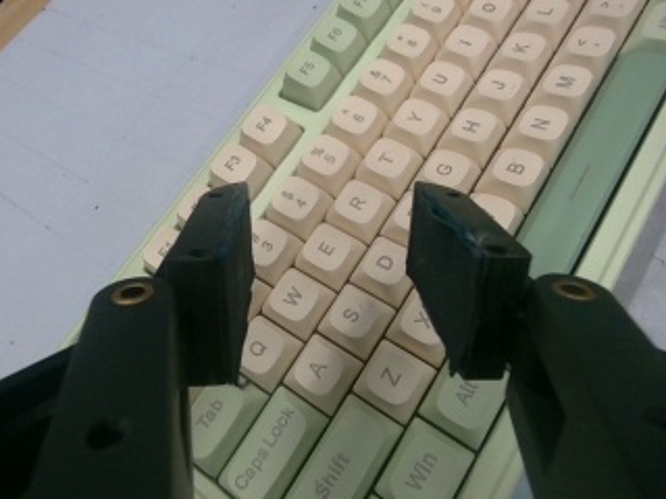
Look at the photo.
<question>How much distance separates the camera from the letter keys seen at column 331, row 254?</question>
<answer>About 14.4 centimeters.</answer>
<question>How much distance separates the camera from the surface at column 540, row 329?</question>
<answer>About 7.5 centimeters.</answer>
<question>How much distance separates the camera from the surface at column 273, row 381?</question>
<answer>About 13.3 centimeters.</answer>
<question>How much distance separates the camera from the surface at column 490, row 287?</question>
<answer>About 7.9 centimeters.</answer>
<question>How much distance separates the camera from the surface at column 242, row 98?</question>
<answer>About 22.6 centimeters.</answer>
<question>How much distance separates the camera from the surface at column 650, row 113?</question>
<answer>About 15.0 centimeters.</answer>
